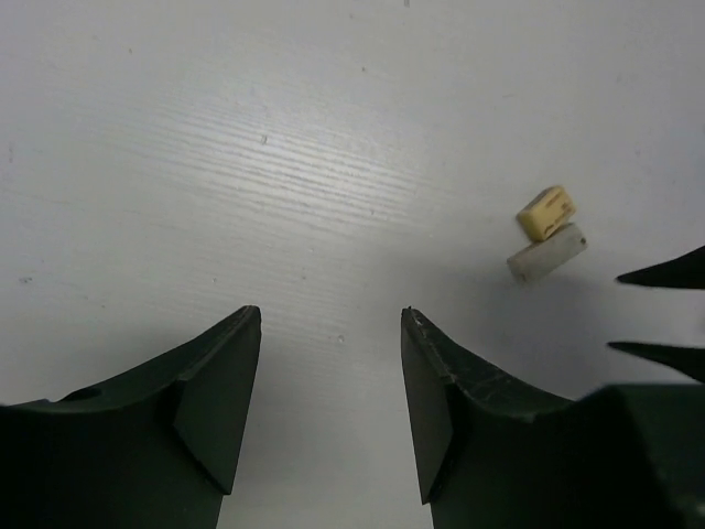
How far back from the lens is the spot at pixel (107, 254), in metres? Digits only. 0.226
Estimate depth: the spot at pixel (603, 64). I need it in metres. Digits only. 0.301
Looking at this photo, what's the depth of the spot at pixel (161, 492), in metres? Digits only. 0.073
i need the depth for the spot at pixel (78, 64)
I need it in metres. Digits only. 0.218
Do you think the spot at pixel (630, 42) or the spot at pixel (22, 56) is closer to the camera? spot at pixel (22, 56)
